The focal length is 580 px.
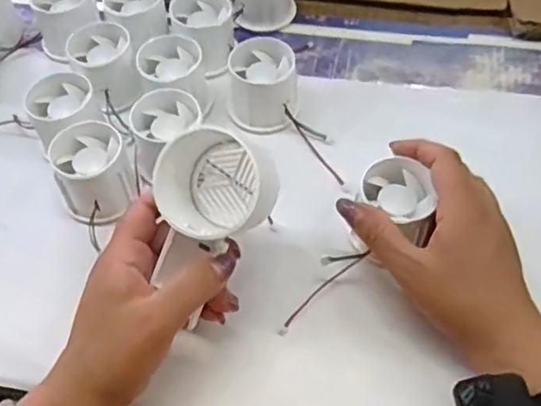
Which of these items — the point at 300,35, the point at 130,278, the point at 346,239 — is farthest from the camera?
the point at 300,35

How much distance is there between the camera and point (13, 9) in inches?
20.46

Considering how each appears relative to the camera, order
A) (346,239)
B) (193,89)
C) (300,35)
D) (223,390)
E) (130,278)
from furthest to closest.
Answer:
(300,35)
(193,89)
(346,239)
(223,390)
(130,278)

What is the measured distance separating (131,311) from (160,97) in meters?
0.179

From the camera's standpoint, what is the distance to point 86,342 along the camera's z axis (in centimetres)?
30.6

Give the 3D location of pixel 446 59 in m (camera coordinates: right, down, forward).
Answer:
(0.150, -0.122, 0.503)

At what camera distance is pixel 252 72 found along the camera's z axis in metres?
0.449

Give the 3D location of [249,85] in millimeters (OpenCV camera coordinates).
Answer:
(-16, -88, 438)

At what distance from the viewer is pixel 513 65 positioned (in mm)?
492

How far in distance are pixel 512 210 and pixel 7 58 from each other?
1.449 feet

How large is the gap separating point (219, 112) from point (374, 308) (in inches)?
8.21

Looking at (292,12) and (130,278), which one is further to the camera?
(292,12)

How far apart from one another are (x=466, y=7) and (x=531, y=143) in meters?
0.161

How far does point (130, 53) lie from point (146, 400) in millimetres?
261

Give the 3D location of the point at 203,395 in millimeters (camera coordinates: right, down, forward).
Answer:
(-40, 115, 350)

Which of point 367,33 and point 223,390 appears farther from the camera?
point 367,33

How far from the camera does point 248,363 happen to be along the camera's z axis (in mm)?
362

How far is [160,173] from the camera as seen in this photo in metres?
0.313

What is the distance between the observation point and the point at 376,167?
0.385m

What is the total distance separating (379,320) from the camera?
0.369 meters

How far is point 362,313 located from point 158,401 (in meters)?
0.136

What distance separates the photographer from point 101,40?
47.3 centimetres
